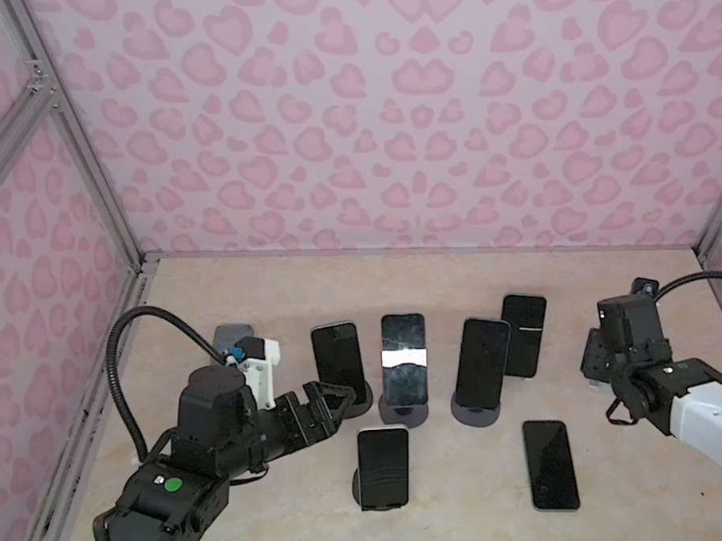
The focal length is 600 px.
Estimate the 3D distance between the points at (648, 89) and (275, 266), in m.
0.755
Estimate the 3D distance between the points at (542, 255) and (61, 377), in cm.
93.3
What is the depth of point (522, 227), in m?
1.229
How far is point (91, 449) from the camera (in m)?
0.975
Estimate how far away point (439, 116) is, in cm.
103.5
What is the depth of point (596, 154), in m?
1.096
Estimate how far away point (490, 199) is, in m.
1.172
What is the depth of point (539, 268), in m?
1.212
